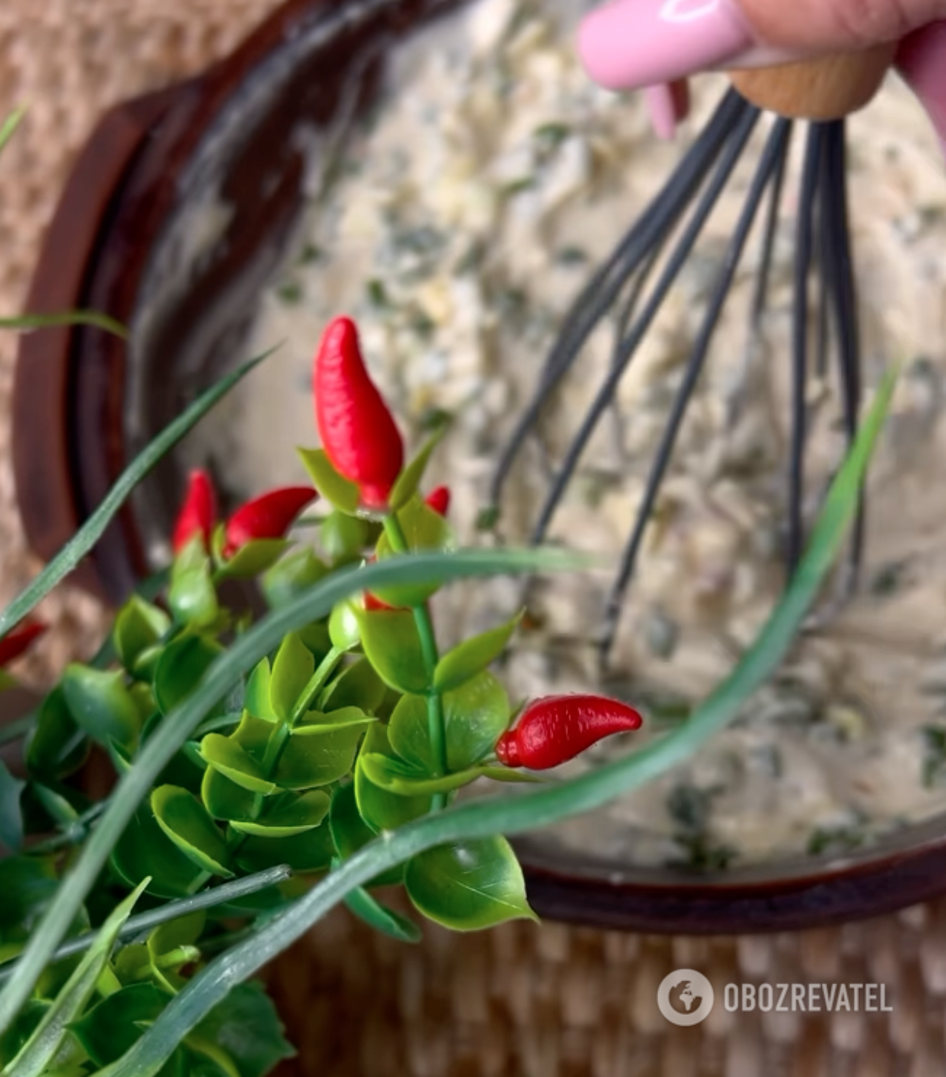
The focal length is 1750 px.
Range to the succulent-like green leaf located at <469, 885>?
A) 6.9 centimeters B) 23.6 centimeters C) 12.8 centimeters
B)
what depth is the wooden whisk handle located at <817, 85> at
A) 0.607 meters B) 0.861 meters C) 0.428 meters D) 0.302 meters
D)
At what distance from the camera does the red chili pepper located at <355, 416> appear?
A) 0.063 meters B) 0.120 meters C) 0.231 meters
C)
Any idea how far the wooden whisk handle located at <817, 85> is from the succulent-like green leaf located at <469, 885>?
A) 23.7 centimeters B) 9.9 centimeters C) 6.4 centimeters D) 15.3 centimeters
D)
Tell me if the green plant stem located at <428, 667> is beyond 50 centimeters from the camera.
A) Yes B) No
B)
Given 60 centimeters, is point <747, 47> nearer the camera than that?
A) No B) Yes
B)
